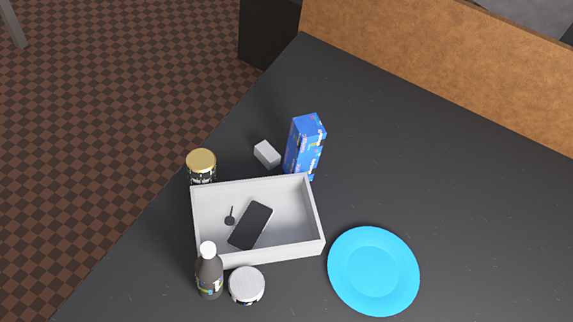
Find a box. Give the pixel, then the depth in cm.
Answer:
(304, 145), 113.6 cm

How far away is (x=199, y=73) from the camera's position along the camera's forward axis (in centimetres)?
265.8

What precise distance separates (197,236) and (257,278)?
6.68 inches

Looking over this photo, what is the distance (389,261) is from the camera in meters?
1.196

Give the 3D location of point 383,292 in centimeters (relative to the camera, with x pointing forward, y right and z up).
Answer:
(114.9, 23.6, -32.0)

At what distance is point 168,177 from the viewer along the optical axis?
226.4cm

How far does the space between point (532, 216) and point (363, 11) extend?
78.0 centimetres

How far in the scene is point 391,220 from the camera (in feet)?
4.158

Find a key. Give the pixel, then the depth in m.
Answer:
(229, 218), 1.208 m

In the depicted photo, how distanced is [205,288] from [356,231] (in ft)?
1.369

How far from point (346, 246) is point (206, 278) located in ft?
1.271

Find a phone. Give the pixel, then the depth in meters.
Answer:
[250, 226], 1.198 meters

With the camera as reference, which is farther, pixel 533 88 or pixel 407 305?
pixel 533 88

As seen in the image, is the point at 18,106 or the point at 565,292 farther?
the point at 18,106

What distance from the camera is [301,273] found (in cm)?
115.6

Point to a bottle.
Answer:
[209, 272]

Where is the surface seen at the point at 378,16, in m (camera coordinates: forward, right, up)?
(1.450, 0.282, 0.445)

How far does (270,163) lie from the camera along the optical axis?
128.4cm

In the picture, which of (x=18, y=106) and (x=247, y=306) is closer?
(x=247, y=306)

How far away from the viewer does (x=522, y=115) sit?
1.444 meters

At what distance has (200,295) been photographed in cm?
109.0
